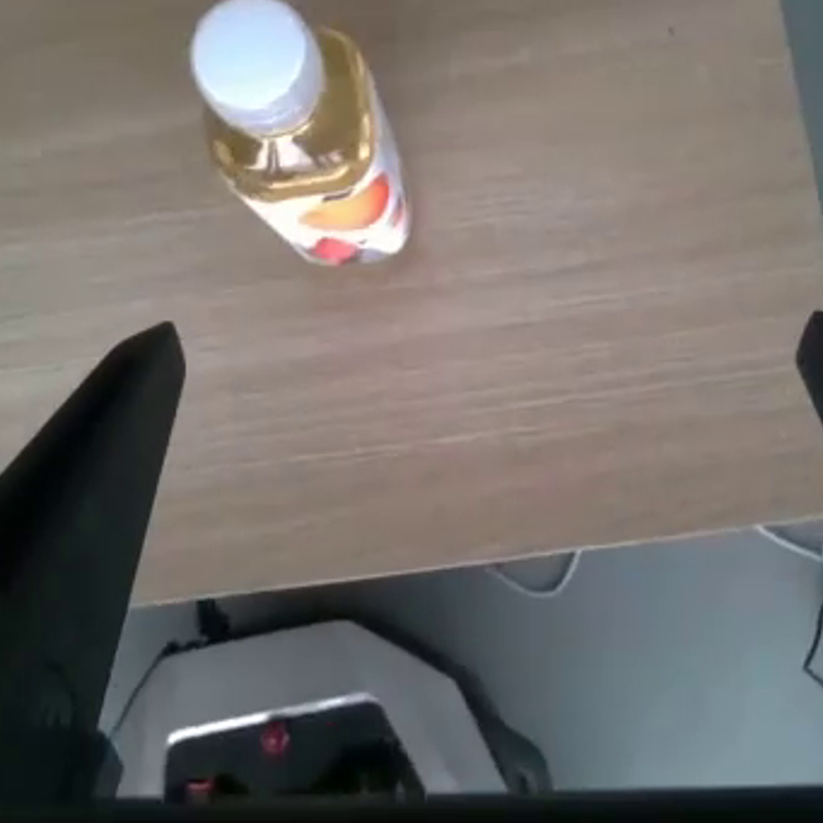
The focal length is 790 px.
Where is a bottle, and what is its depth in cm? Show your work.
Pixel: (300, 143)
Edge pixels: (213, 159), (378, 104)
Apparent size = √((378 − 213)² + (159 − 104)²) = 174 px
Actual size ≈ 6.2 cm
Distance = focal length × actual size / apparent size = 790 × 6.2 / 174 = 28.1 cm
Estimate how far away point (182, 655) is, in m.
1.027
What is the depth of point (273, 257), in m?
0.413
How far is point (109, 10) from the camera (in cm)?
44.0
